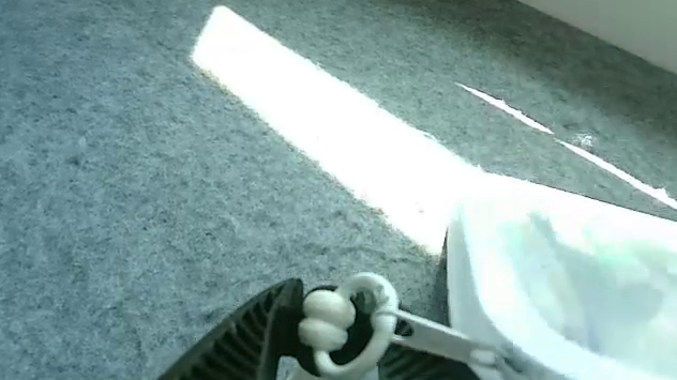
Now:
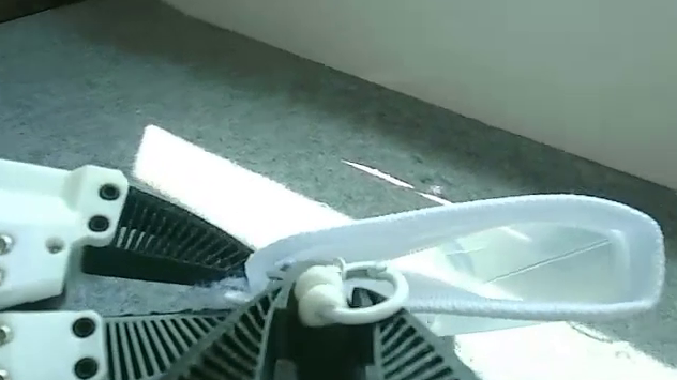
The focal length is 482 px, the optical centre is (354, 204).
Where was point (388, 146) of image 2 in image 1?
[517, 72]
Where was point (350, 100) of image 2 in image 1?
[470, 9]
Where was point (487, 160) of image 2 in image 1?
[651, 109]
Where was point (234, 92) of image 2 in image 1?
out of view
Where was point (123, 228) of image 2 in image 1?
moved
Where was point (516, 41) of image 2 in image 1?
out of view
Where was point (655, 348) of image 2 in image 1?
out of view
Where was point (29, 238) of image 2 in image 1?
out of view
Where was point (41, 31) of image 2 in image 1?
out of view
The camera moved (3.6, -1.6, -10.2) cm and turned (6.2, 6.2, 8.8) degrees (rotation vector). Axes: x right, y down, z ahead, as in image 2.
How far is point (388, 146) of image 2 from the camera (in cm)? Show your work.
In image 1: (517, 72)
Lens distortion: small
Without the rotation = (517, 72) rotated by (-6.2, -6.2, -8.8) degrees = (441, 111)
Parallax in x = 441 − 388 = 53 px
Pixels from centre = 441 − 354 = 87 px
Depth = (focal length × move right − pixels from centre × move ahead) ÷ parallax = (482 × 3.6 − 87 × (-10.2)) ÷ 53 = (1735.2 − (-887.4)) ÷ 53 = 2622.6 ÷ 53 = 49.5 cm
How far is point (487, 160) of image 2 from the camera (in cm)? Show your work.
In image 1: (651, 109)
Lens distortion: small
Without the rotation = (651, 109) rotated by (-6.2, -6.2, -8.8) degrees = (566, 129)
Parallax in x = 566 − 487 = 79 px
Pixels from centre = 566 − 354 = 212 px
Depth = (focal length × move right − pixels from centre × move ahead) ÷ parallax = (482 × 3.6 − 212 × (-10.2)) ÷ 79 = (1735.2 − (-2162.4)) ÷ 79 = 3897.6 ÷ 79 = 49.3 cm
